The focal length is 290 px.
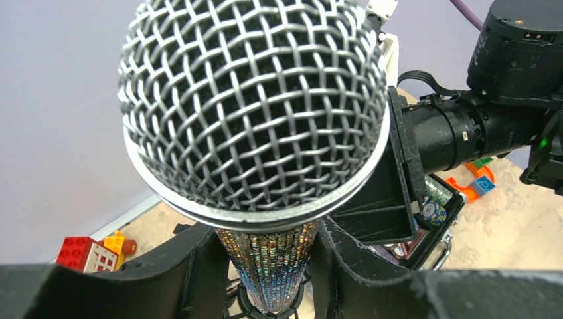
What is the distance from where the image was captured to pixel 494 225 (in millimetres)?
565

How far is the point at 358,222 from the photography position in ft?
0.64

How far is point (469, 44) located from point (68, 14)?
27.82 inches

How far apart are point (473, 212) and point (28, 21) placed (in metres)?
0.76

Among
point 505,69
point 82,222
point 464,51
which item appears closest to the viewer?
point 505,69

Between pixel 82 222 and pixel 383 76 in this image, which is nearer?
pixel 383 76

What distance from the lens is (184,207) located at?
6.0 centimetres

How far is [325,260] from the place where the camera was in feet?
0.30

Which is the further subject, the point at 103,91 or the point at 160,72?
the point at 103,91

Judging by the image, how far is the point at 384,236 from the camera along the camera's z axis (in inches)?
7.68

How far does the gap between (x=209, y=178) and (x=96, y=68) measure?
16.14 inches

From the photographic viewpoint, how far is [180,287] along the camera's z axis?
0.245 ft

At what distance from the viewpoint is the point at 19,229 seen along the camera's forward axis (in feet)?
1.44

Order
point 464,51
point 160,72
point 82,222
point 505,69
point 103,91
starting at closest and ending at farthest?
1. point 160,72
2. point 505,69
3. point 103,91
4. point 82,222
5. point 464,51

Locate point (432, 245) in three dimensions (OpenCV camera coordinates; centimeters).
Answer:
(26.0, 14.8, 50.3)

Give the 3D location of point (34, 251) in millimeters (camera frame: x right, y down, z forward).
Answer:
(-429, 153, 482)

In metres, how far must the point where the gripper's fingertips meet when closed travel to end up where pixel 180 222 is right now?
0.45

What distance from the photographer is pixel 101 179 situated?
48.3 cm

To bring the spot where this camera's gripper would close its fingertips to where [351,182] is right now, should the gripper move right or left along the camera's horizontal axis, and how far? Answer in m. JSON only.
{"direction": "right", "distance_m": 0.023}

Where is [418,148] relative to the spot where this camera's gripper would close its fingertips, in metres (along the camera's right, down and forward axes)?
(0.109, -0.034, 0.067)

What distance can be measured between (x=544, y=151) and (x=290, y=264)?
22.0 cm

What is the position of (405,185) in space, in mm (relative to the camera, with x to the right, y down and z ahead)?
(80, 16, 189)

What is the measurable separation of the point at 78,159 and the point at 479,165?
0.76m

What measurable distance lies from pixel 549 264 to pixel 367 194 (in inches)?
22.60

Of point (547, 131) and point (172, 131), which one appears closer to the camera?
point (172, 131)

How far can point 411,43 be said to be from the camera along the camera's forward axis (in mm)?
706

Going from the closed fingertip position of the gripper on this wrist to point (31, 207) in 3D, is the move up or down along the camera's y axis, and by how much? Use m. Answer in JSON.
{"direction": "down", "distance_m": 0.045}
